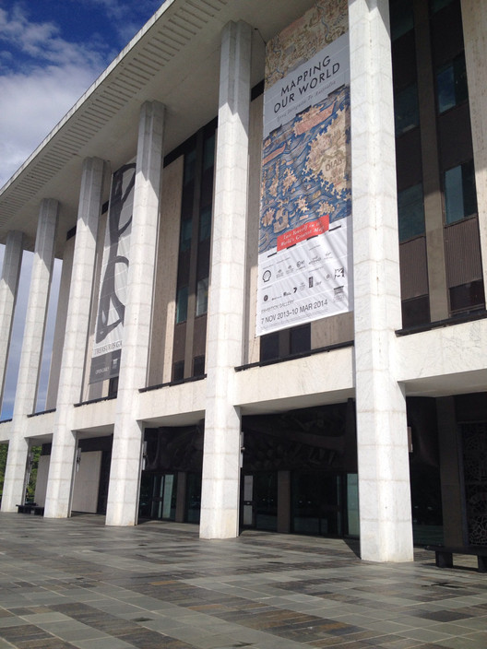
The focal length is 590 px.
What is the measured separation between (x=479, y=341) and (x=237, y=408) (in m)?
10.4

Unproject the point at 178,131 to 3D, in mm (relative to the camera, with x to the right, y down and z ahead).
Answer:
(-3824, -11364, 34500)

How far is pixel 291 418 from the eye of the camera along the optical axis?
2369cm

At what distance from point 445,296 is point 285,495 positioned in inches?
454

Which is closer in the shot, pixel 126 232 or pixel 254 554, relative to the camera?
pixel 254 554

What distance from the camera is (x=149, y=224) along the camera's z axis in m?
30.1

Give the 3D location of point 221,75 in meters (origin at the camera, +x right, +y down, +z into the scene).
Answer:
(-0.97, -11.16, 26.23)

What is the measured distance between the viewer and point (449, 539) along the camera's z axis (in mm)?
18953

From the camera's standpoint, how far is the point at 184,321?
32531mm

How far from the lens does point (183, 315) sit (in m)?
32.8

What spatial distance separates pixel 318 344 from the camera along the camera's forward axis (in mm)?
23859

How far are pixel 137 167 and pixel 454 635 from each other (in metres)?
27.8

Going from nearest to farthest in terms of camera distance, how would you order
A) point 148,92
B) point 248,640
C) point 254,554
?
point 248,640 < point 254,554 < point 148,92

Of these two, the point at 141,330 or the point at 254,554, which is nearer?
the point at 254,554

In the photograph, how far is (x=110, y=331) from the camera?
105 feet

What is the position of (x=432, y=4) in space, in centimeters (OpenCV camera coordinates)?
(712, -1210, 2214)

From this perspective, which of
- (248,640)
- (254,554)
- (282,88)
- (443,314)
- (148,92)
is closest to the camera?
(248,640)

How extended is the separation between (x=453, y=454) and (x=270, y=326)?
25.2 ft

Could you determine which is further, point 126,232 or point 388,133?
point 126,232

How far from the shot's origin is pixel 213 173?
3262 centimetres

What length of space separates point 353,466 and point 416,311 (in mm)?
5778

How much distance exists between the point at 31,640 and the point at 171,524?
2405 centimetres

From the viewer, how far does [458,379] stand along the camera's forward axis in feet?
53.5
